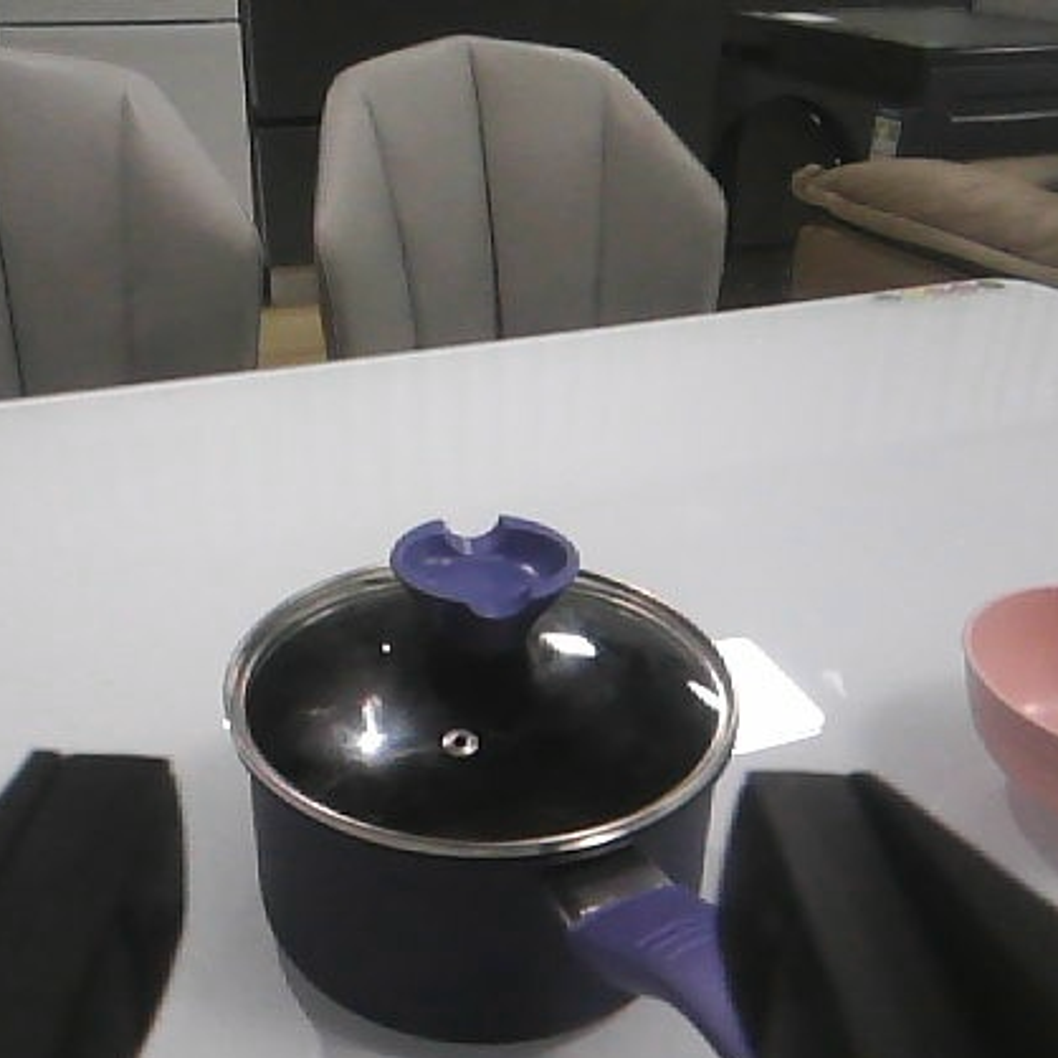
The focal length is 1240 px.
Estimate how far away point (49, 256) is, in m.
1.27
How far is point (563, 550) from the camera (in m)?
0.41
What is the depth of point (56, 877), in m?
0.09
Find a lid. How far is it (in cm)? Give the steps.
Position in the image: (416, 720)
Edge pixels: (228, 714), (724, 666)
Apparent size = √((724 - 228)² + (714 - 666)²) = 498 px
Actual size ≈ 17.1 cm
Distance from the camera = focal length × actual size / apparent size = 1240 × 17.1 / 498 = 42.6 cm
